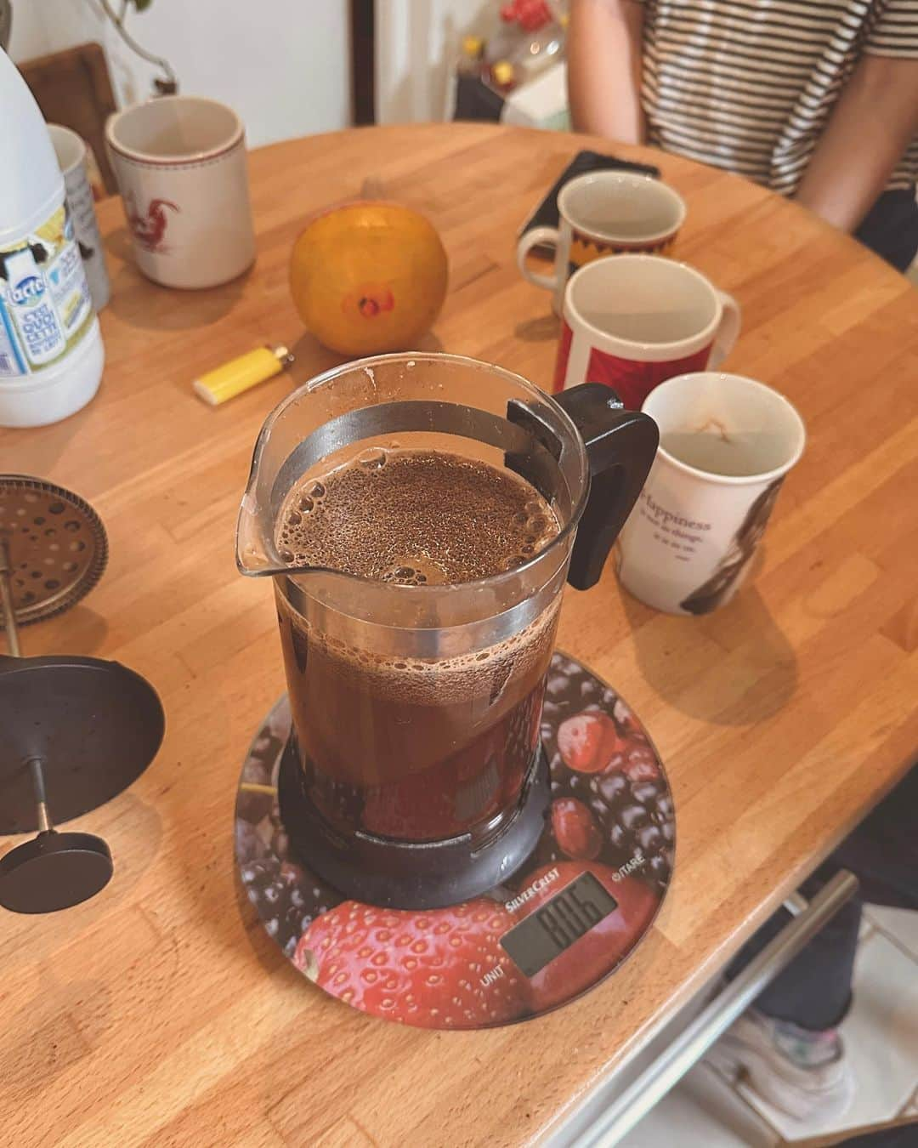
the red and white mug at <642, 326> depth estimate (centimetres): 75.4
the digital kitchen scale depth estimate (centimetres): 58.5
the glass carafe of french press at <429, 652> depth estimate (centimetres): 50.6
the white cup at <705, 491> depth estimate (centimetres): 63.1
